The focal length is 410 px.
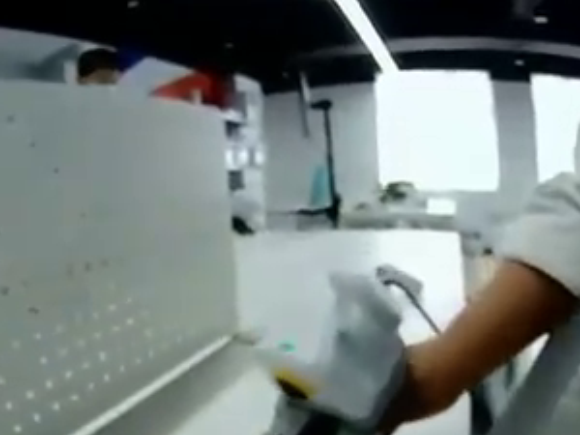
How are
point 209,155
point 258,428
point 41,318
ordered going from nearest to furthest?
point 41,318 → point 258,428 → point 209,155

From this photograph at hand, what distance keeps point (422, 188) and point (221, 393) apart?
5.19m

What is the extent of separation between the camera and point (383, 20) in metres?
4.39

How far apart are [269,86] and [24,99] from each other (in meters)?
5.53

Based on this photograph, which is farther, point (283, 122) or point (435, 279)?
point (283, 122)

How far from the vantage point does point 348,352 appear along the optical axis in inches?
7.87

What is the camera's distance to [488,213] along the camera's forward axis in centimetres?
501.2

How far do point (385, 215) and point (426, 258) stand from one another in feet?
7.02

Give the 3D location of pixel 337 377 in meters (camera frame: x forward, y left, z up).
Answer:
(0.197, -0.025, -0.080)

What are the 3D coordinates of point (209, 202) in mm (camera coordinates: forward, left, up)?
(604, 118, 25)

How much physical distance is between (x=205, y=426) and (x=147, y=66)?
4215 millimetres

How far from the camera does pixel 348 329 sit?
0.20m

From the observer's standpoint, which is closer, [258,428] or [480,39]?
[258,428]

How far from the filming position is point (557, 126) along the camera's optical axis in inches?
181.67

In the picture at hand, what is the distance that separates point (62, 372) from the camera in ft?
1.12

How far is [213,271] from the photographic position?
0.60 m

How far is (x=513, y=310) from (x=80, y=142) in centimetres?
41.9

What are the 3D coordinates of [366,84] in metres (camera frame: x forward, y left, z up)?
(5.537, -1.073, 1.908)

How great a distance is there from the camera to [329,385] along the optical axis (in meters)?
0.20

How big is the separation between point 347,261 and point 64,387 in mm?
967

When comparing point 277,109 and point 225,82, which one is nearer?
point 225,82

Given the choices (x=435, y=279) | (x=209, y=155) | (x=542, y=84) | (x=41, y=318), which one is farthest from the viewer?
(x=542, y=84)

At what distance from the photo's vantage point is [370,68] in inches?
216.52
